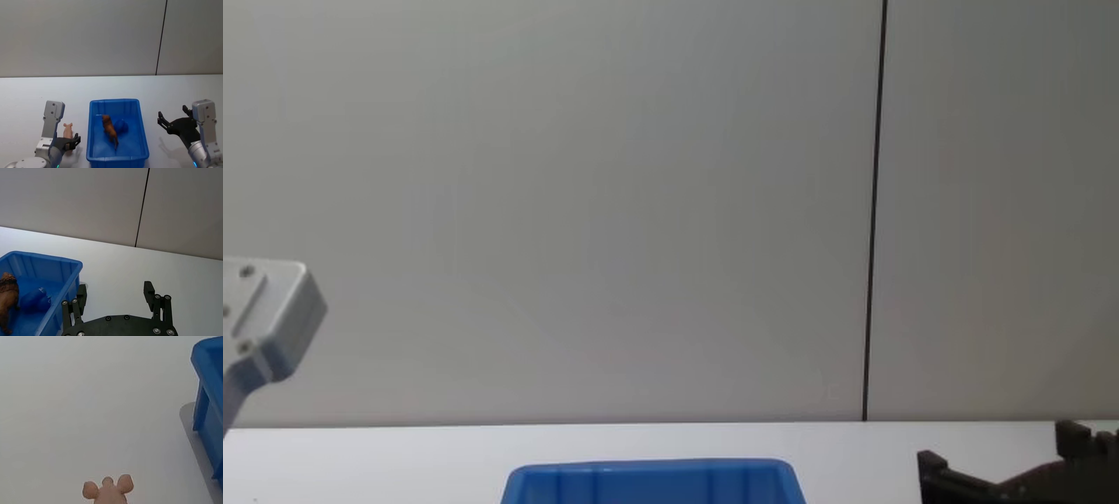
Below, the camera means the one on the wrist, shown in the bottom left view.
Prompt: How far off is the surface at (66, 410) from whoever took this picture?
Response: 284 millimeters

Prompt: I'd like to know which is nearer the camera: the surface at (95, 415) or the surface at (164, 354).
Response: The surface at (95, 415)

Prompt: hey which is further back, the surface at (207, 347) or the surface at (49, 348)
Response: The surface at (49, 348)

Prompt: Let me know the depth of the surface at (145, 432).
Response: 265 millimeters

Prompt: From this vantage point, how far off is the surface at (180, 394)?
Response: 291 millimeters

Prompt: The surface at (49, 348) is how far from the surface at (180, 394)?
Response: 143 millimeters

